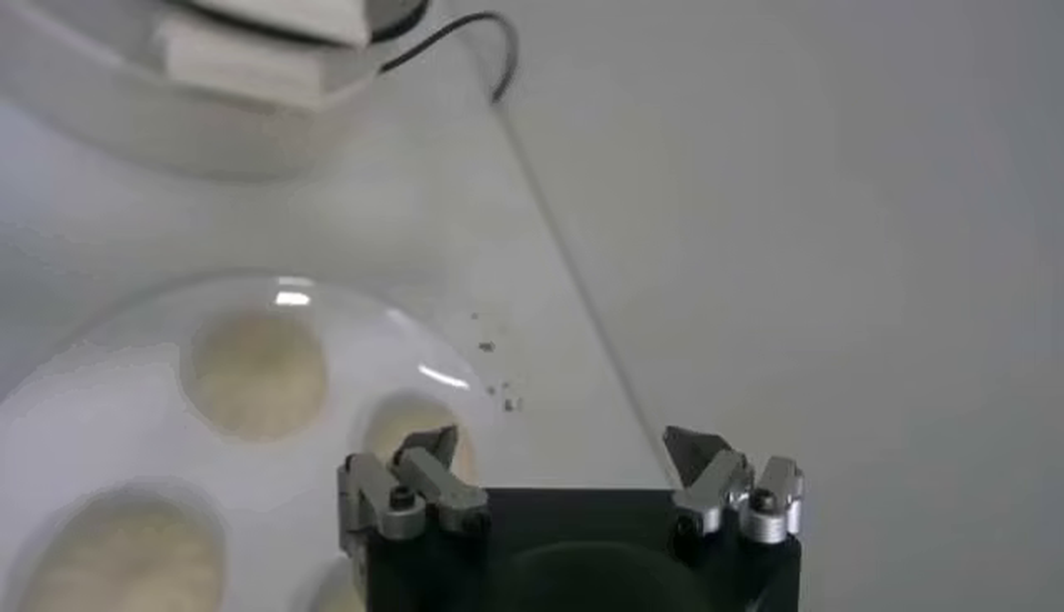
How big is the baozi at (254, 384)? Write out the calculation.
Actual size ~ 8.4 cm
Endpoints: (254, 310), (254, 441)
Size in pixels = 441 - 310 = 131 px
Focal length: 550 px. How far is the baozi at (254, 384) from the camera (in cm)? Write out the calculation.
Distance = focal length * actual size / size in pixels = 550 * 8.4 / 131 = 35.3 cm
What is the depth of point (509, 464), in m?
0.432
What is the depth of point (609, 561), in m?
0.132
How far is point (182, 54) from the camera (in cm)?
28.0
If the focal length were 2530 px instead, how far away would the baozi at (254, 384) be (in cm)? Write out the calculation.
Distance = focal length * actual size / size in pixels = 2530 * 8.4 / 131 = 162.2 cm
